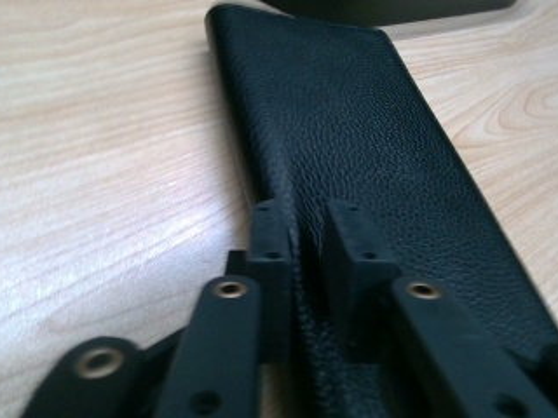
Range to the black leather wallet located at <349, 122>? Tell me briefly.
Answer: The camera is 15.9 centimeters from the black leather wallet located at <349, 122>.
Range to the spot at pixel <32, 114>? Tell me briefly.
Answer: The camera is 13.5 centimeters from the spot at pixel <32, 114>.
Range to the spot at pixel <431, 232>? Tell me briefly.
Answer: The camera is 12.5 centimeters from the spot at pixel <431, 232>.
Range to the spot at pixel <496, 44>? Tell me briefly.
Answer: The camera is 27.2 centimeters from the spot at pixel <496, 44>.
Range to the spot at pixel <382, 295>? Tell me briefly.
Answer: The camera is 7.4 centimeters from the spot at pixel <382, 295>.
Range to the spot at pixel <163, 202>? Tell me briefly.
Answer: The camera is 13.0 centimeters from the spot at pixel <163, 202>.
